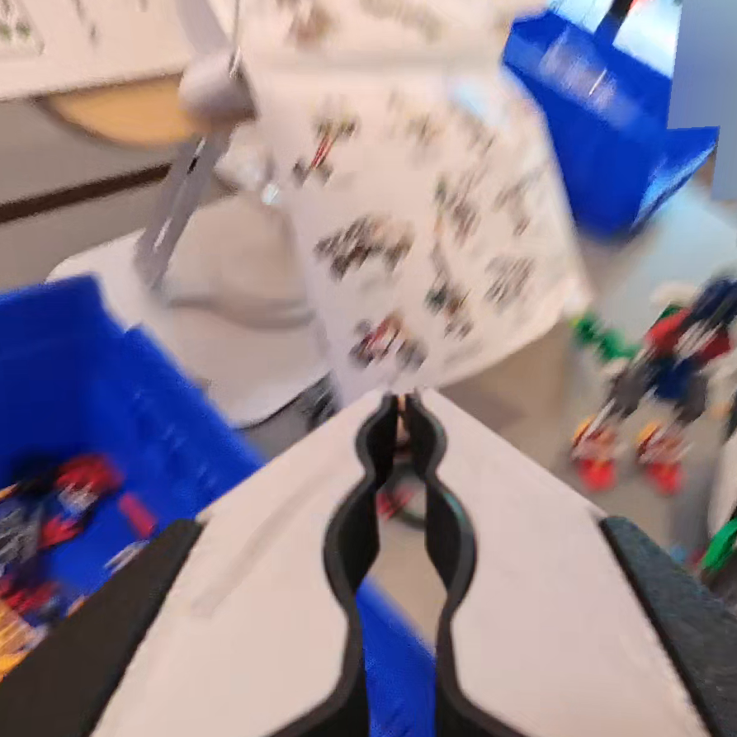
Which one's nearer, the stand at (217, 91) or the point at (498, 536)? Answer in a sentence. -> The point at (498, 536) is in front.
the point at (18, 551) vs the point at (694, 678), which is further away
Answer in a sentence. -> I think the point at (18, 551).
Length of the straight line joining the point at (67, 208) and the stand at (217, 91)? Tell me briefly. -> Straight line: 0.252 metres.
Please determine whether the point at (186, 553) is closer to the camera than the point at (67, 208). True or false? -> true
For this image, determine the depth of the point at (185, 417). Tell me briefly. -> About 0.262 metres.
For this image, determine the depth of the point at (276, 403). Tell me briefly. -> Close to 0.397 metres.
